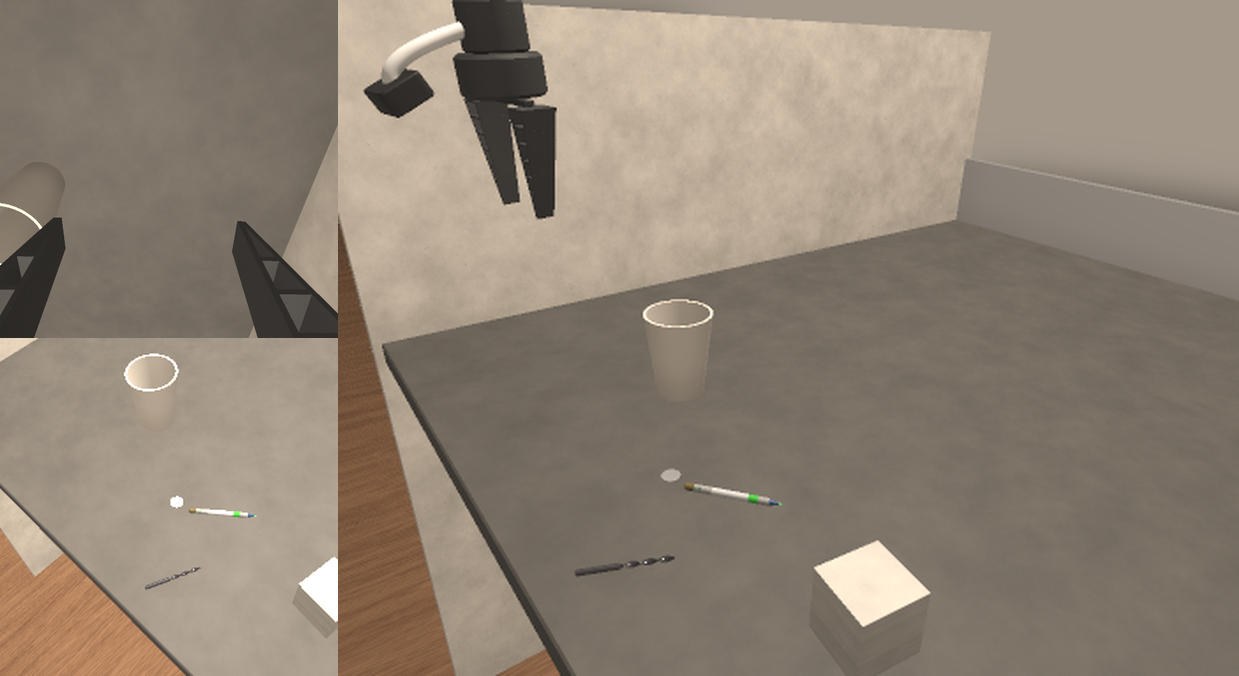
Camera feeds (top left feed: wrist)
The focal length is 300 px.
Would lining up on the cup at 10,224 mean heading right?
No
